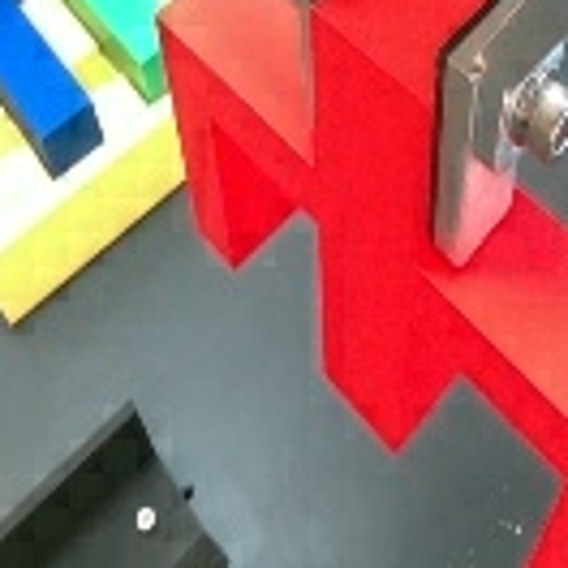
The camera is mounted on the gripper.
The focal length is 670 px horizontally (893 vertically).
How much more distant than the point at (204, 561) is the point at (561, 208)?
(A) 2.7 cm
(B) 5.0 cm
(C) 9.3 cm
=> (C) 9.3 cm
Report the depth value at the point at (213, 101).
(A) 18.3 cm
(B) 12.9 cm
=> (A) 18.3 cm
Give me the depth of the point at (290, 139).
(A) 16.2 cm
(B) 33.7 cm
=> (A) 16.2 cm
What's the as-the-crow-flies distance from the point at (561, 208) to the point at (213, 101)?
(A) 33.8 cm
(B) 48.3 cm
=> (A) 33.8 cm
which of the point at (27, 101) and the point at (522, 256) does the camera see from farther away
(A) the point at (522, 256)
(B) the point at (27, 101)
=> (B) the point at (27, 101)
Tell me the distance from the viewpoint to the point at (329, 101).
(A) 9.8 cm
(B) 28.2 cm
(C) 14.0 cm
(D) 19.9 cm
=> (C) 14.0 cm
